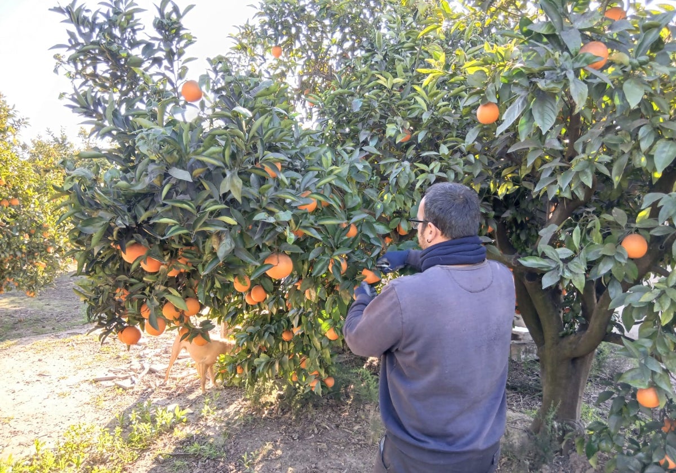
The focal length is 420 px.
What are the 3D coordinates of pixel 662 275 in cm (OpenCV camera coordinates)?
(151, 18, 196)

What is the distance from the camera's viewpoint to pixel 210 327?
81.9 inches

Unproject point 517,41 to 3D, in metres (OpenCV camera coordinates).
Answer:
(1.00, -1.08, 2.35)

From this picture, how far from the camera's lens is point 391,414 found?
1505mm

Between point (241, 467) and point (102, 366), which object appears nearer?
point (241, 467)

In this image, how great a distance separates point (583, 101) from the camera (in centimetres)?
137

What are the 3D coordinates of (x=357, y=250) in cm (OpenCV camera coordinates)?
(9, 6, 185)

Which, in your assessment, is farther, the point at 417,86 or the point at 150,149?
the point at 417,86

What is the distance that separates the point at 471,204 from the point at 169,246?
110cm

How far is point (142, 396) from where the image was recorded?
153 inches

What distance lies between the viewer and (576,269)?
1.64 metres

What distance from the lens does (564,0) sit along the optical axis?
151 centimetres

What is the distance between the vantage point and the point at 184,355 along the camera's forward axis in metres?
4.86

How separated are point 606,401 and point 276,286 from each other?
335 centimetres

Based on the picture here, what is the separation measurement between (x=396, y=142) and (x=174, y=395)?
10.5ft

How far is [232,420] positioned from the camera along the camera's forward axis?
132 inches

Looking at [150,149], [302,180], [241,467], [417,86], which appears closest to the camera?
[150,149]

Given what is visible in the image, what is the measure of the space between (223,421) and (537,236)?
2.71 m

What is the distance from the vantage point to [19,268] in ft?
17.1

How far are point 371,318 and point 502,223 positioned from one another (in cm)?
182

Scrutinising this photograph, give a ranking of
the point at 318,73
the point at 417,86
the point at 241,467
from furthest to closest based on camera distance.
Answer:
1. the point at 318,73
2. the point at 241,467
3. the point at 417,86

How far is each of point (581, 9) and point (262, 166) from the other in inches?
51.5

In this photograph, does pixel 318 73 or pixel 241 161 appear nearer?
pixel 241 161
